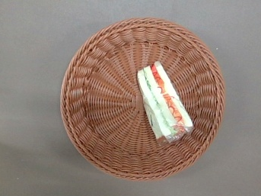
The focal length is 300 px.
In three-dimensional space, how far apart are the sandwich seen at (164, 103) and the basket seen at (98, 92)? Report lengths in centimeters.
Roughly 14.0 cm.
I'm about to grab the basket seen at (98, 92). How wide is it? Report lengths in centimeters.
Roughly 28.9 cm.
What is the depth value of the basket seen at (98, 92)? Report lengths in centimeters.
Roughly 56.4 cm.
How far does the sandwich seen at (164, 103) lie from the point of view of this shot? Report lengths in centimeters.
Roughly 48.8 cm.
